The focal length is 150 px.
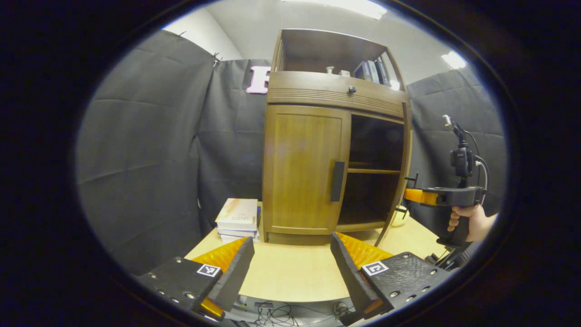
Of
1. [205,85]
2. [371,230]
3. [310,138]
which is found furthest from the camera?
[205,85]

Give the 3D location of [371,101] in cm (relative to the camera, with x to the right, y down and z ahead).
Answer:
(30.7, -27.7, 43.6)

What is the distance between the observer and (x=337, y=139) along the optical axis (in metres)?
0.474

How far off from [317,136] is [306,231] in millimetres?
436

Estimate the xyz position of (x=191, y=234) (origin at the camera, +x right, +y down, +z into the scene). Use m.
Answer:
(-0.703, 0.551, 0.733)

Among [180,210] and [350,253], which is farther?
[180,210]

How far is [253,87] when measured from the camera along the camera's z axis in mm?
925

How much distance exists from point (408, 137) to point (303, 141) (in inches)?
13.45

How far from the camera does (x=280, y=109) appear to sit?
1.513 ft

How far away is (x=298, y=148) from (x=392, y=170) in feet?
1.420

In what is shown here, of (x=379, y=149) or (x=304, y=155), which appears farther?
(x=379, y=149)

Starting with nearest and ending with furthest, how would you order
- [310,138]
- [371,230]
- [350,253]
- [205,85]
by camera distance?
[350,253], [310,138], [371,230], [205,85]

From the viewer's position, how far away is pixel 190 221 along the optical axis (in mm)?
751

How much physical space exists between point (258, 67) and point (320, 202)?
46.80 inches

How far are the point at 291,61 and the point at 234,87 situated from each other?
475mm

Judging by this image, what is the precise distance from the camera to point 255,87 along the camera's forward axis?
0.928m

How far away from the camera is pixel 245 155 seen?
942mm

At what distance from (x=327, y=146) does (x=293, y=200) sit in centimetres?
25.2

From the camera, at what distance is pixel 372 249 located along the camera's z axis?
0.323ft

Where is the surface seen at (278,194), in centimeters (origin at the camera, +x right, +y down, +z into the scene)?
(-4.7, 12.1, 52.4)

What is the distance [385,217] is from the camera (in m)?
0.589

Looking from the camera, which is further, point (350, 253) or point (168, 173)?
point (168, 173)

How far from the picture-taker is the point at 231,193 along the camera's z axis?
95.3 centimetres
